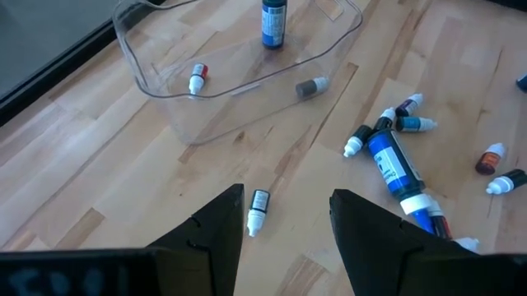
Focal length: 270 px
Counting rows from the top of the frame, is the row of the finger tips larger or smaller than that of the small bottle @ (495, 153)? larger
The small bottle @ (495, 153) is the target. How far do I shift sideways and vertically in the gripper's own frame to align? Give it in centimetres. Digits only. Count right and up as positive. [26.2, -5.4]
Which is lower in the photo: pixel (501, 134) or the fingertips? the fingertips
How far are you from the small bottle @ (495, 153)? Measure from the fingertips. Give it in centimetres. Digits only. 33.3
